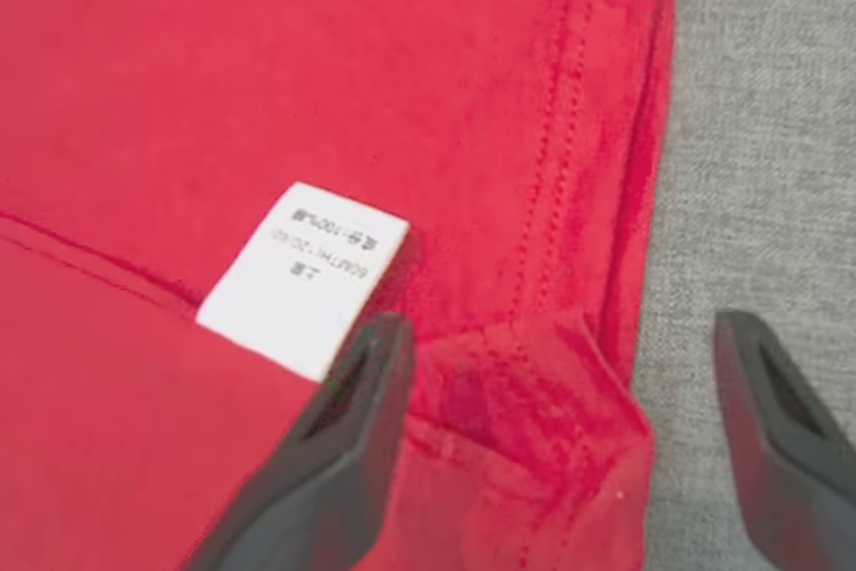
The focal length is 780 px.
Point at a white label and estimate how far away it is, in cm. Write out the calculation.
Pixel: (308, 280)
Opposite edges: (255, 352), (348, 198)
Size in pixels = sqrt((348 - 255)^2 + (352 - 198)^2) = 180 px
Real size ≈ 3.2 cm
Distance from the camera = focal length * real size / size in pixels = 780 * 3.2 / 180 = 13.9 cm
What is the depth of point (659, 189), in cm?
14.4
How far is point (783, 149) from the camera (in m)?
0.142
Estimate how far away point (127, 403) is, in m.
0.140
